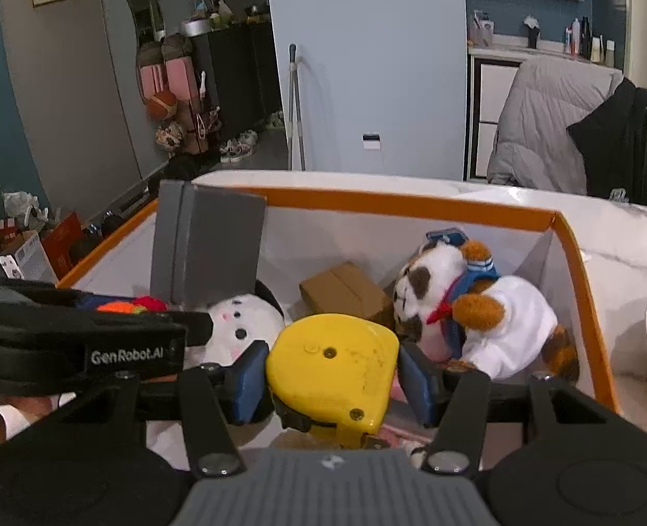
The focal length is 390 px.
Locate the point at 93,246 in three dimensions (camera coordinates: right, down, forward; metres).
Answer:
(-1.123, -0.078, 1.678)

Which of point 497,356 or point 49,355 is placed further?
point 497,356

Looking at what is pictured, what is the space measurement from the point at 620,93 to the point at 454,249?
27.88 inches

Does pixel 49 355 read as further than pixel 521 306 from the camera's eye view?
No

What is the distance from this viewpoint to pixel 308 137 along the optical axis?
192.3 centimetres

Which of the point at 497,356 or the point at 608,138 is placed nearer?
the point at 497,356

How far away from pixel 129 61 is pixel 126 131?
19.60 inches

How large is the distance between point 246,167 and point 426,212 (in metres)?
2.539

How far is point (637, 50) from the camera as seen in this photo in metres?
1.103

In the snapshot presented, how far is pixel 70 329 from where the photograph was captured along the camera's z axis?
0.314 ft

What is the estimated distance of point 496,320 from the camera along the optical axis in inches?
5.79

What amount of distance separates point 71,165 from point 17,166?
38.9 centimetres

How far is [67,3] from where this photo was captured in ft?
4.992

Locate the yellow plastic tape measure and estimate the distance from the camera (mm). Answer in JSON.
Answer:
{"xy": [333, 373], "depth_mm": 125}

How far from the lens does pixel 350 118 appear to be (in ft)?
5.931

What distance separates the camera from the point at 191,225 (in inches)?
8.44

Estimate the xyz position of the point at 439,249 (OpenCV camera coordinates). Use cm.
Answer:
(6.7, -0.8, 22.1)

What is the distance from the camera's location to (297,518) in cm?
4.5
